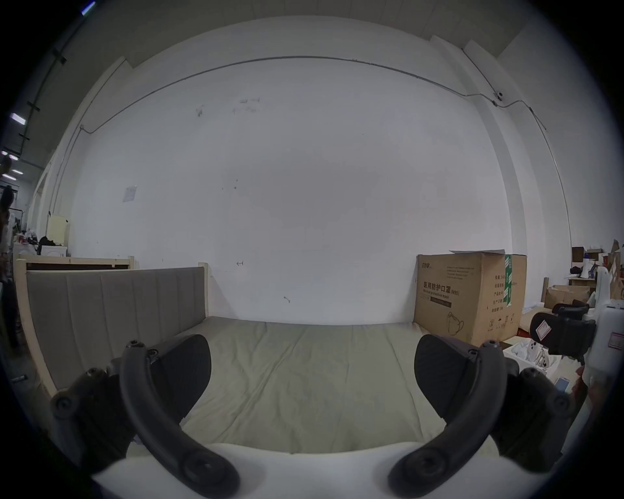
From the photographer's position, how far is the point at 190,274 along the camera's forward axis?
962 mm

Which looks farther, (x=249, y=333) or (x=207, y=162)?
(x=207, y=162)

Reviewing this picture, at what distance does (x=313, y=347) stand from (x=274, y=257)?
0.626 m

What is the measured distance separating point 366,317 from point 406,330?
29.3 centimetres

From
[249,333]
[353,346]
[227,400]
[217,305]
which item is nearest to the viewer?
[227,400]

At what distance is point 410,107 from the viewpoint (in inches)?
50.51

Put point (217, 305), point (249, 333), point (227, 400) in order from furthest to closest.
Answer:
point (217, 305), point (249, 333), point (227, 400)

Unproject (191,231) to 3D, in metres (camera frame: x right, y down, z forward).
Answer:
(-0.911, -0.140, 1.199)

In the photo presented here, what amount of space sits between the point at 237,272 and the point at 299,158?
0.918 meters

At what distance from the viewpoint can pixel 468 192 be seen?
1241 mm

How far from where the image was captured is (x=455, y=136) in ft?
4.163

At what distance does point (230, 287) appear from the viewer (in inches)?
46.61

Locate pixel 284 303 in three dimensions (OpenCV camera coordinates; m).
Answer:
(-0.184, 0.356, 1.185)

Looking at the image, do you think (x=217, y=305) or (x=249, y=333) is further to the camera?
(x=217, y=305)

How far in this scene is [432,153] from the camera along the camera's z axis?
125.6 centimetres

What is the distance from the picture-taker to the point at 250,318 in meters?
1.174

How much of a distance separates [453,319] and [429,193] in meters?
0.967

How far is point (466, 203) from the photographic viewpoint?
1.234 metres

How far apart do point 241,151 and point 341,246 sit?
3.427 feet

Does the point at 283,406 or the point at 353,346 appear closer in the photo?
the point at 283,406

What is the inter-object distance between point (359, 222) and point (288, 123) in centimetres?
97.8

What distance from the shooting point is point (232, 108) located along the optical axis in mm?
1265

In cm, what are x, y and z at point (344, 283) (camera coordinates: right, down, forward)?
(21.3, 22.2, 120.0)
